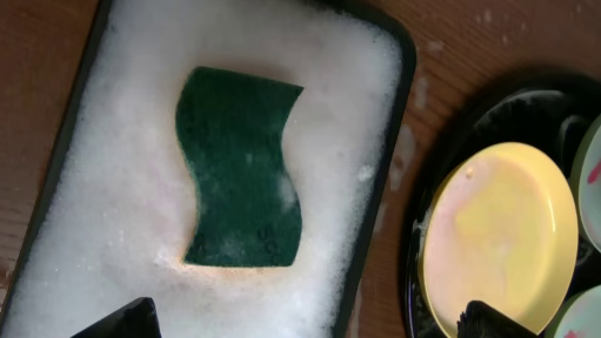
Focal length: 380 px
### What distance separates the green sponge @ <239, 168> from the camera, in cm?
22.4 cm

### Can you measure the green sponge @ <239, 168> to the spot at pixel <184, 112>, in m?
0.044 m

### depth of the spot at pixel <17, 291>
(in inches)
7.5 in

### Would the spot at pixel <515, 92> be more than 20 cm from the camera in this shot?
Yes

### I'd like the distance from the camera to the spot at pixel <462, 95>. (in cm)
32.9 cm

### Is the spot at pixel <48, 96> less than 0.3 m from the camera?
Yes

